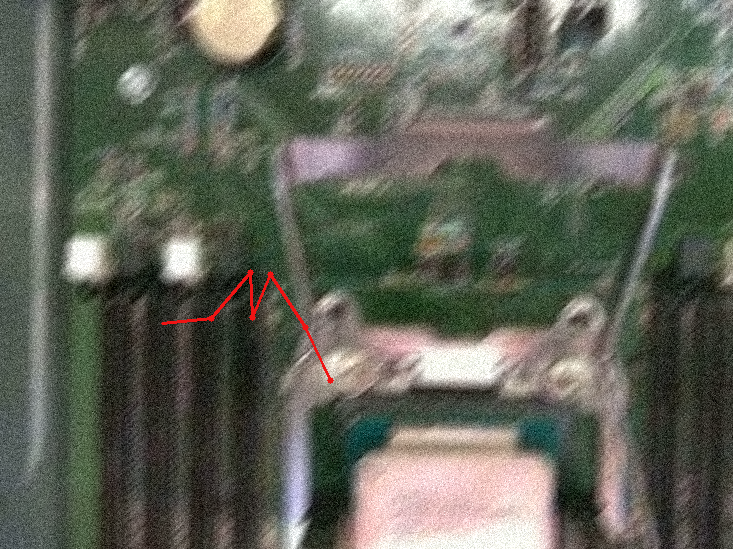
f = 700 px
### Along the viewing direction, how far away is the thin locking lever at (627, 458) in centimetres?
15.5 cm.

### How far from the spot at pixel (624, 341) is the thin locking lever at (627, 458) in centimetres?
2.6 cm.

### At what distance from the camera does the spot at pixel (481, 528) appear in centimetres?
15.2 cm.

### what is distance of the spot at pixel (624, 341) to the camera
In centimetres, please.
15.5 cm.

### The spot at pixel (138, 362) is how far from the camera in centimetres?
16.4 cm.

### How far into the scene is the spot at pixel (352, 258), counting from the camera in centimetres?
16.1 cm.

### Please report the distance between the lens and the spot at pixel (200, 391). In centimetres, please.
16.3 cm.

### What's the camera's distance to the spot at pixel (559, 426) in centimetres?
15.3 cm.

